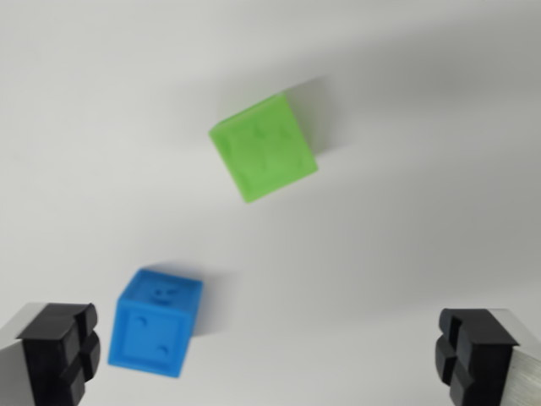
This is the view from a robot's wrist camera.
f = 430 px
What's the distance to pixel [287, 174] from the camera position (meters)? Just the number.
0.281
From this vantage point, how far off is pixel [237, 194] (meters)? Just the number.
0.334
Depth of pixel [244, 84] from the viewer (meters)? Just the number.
0.311
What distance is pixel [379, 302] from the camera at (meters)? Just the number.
0.362
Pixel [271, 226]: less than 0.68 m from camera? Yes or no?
Yes.
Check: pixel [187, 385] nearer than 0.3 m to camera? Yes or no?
No.
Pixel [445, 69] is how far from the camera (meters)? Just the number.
0.311
